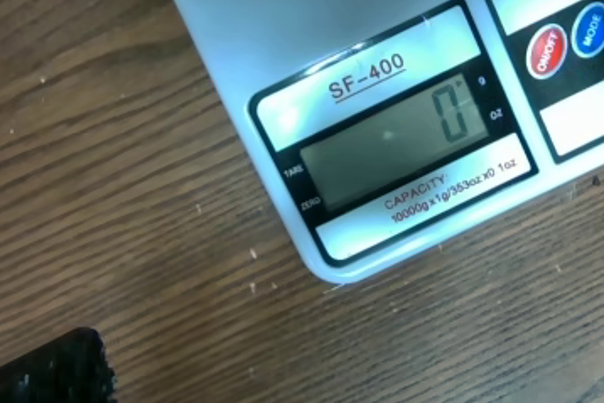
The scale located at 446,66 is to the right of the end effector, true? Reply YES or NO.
YES
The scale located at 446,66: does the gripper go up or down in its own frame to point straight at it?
up
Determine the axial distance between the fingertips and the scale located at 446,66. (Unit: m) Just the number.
0.083
